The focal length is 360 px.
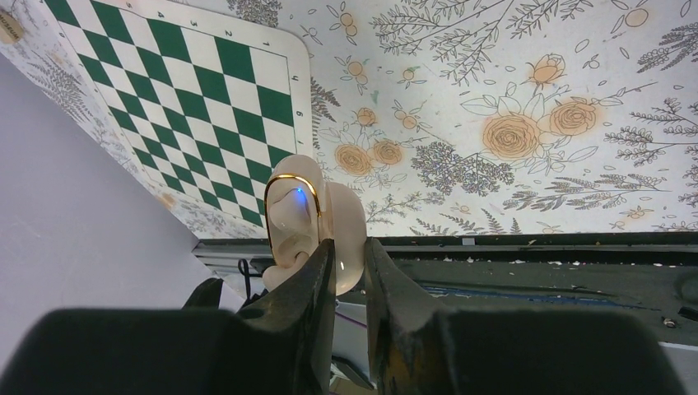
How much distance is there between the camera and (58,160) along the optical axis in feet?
2.005

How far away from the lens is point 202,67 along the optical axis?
1.131 ft

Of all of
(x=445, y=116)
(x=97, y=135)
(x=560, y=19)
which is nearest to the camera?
(x=560, y=19)

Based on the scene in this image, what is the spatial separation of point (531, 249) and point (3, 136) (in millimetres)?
773

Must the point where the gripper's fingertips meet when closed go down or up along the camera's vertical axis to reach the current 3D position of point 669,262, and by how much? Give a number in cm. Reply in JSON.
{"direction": "down", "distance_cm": 3.1}

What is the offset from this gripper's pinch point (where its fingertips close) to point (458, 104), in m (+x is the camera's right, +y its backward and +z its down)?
(0.079, -0.112, -0.089)

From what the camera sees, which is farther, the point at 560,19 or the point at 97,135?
the point at 97,135

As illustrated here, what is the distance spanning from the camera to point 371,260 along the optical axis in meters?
0.113

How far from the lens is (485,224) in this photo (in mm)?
339

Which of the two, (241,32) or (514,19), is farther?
(241,32)

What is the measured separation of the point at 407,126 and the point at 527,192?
11.3 centimetres

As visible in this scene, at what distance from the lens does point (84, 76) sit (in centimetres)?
44.9

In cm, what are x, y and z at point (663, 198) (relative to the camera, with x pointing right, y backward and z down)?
(21.8, -24.7, -0.2)

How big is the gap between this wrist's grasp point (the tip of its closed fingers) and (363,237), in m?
0.007

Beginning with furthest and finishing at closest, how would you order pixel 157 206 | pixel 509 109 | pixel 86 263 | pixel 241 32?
pixel 157 206, pixel 86 263, pixel 241 32, pixel 509 109

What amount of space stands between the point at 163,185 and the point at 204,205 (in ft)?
0.277

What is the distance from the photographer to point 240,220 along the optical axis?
558 mm

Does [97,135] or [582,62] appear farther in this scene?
[97,135]

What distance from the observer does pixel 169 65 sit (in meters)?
0.361

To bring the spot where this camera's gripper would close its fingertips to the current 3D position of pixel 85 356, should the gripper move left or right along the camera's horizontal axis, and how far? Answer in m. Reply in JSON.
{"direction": "left", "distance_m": 0.023}

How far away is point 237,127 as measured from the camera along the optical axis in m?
0.389

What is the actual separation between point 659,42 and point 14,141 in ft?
2.640

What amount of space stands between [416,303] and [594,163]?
9.35 inches

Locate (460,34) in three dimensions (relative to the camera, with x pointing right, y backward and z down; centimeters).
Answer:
(6.9, -22.6, -10.7)

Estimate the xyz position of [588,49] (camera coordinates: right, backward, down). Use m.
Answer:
(0.136, -0.203, -0.087)

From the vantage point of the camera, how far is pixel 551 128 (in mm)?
245

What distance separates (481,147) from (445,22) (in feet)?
0.326
